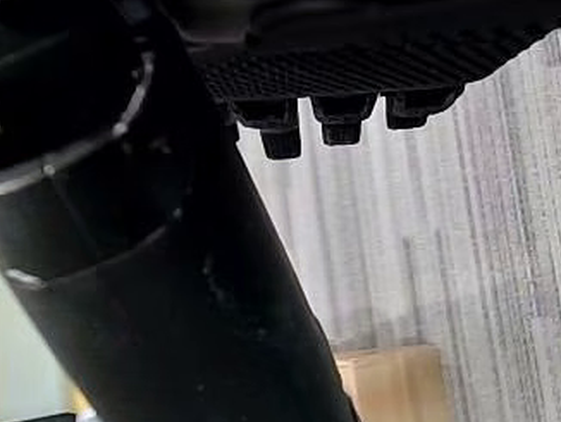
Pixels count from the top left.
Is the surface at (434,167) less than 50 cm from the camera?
no
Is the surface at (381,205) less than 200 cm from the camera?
yes
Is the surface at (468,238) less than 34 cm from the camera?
no
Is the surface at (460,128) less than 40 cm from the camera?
no
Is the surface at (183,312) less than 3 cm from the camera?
no
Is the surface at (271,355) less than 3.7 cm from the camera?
no
